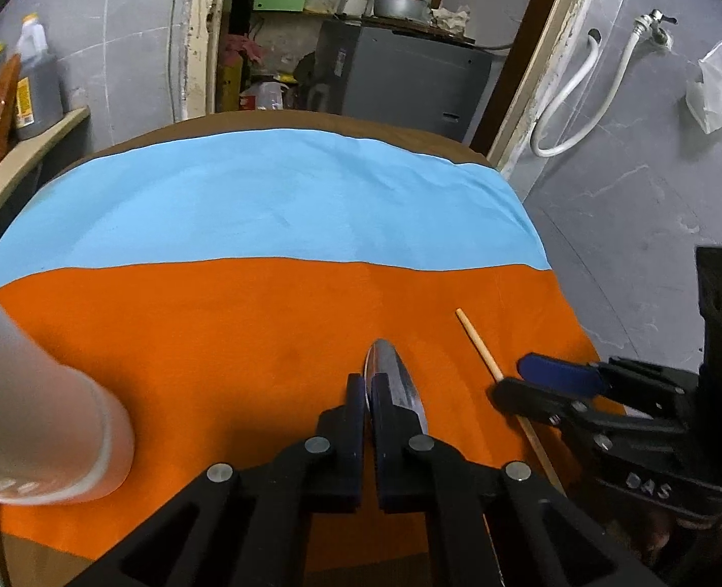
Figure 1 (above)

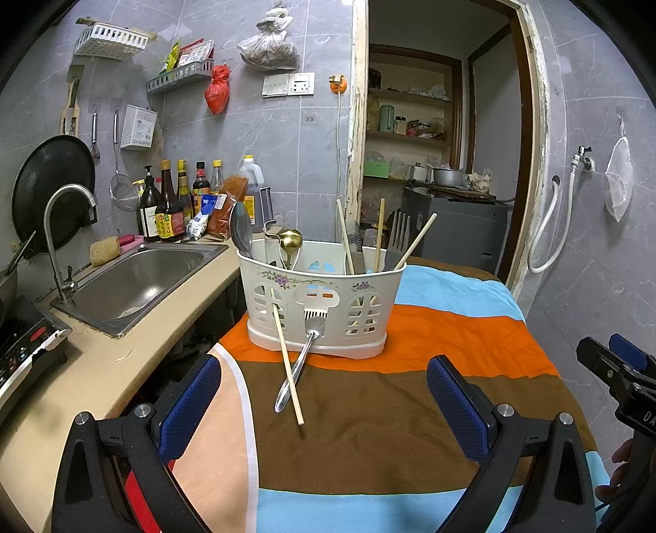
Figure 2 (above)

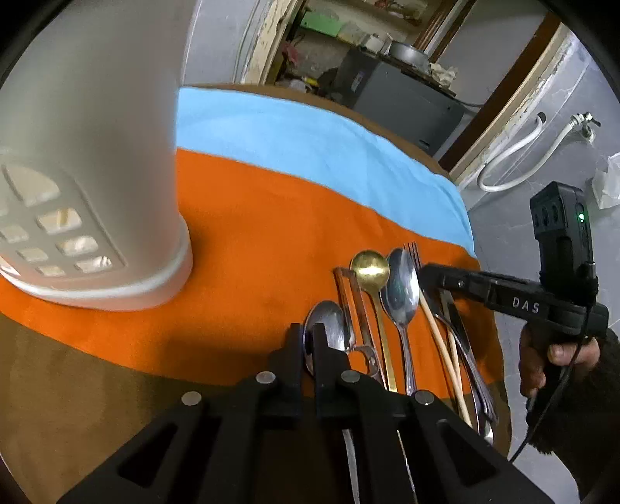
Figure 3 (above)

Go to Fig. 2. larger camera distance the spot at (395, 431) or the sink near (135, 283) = sink near (135, 283)
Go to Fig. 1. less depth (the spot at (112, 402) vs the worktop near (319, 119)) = spot at (112, 402)
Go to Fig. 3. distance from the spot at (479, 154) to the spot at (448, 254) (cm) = 64
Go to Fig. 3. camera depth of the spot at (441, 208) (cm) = 26
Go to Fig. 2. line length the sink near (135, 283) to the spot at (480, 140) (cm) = 208
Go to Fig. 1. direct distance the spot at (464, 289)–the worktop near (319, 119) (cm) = 22
